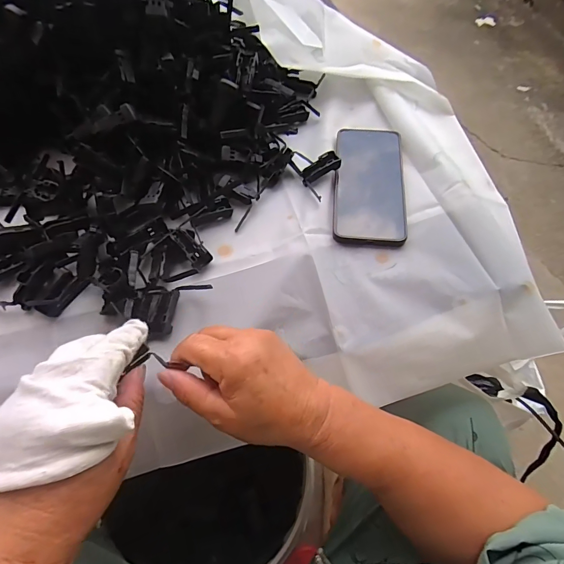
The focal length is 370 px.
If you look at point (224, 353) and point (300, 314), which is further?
point (300, 314)

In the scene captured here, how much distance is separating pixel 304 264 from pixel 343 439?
16.7 cm

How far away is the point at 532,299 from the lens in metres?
0.35

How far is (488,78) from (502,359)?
4.597 ft

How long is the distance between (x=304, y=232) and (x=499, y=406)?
1.411 ft

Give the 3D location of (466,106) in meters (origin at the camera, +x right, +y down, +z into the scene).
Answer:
(0.691, -0.658, 1.370)

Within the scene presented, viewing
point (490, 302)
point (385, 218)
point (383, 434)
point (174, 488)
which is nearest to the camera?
point (383, 434)

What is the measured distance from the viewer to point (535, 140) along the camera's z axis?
4.163 feet

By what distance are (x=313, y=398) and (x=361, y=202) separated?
23.4 centimetres

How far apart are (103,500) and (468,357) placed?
30.7 centimetres

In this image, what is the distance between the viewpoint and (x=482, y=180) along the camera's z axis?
0.47 m

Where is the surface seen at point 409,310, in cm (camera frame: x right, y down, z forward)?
(12.2, 2.7, 35.0)

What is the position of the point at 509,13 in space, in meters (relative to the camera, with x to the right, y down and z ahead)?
(1.027, -1.214, 1.651)

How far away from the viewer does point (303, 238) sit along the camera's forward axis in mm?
376

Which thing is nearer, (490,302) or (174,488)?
(490,302)

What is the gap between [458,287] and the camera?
35.4 cm

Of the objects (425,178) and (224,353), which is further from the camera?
(425,178)

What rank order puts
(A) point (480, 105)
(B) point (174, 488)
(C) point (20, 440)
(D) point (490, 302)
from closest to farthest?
(C) point (20, 440) → (D) point (490, 302) → (B) point (174, 488) → (A) point (480, 105)

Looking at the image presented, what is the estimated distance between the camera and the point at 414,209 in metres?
0.40

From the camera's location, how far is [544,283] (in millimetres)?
1020

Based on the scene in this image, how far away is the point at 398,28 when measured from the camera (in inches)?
60.96

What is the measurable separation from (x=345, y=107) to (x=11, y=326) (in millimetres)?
462

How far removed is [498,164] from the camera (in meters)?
1.24
